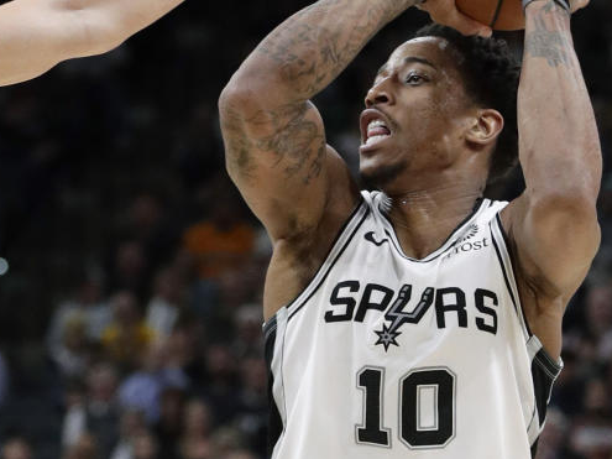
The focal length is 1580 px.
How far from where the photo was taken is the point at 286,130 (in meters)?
3.90

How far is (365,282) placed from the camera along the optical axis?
3.93 metres

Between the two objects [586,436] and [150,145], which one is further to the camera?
[150,145]

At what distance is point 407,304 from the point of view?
3878mm

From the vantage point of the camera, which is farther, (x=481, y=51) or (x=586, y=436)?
(x=586, y=436)

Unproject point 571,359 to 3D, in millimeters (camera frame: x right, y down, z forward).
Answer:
(1848, 901, 11226)

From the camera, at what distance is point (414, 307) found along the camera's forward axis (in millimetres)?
3869

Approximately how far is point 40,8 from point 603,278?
8862 mm

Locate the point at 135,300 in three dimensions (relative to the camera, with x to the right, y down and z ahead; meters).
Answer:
(-1.36, 0.56, 12.58)

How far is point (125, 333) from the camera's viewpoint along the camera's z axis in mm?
12154

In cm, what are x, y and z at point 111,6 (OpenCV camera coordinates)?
(-44, -50, 354)

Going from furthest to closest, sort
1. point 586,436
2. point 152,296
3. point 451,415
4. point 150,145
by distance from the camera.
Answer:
point 150,145 → point 152,296 → point 586,436 → point 451,415

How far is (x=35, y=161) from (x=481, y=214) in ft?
35.3

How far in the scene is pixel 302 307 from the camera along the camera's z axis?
3969 millimetres

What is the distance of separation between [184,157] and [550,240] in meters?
10.4

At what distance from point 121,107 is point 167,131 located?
20.8 inches

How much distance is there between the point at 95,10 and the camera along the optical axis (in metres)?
3.53

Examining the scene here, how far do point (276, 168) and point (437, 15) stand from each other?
2.02 ft

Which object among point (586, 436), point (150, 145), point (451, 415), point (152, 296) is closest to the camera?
point (451, 415)

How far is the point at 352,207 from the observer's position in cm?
414

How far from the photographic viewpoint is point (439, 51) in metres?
4.24

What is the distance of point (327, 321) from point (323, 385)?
16cm
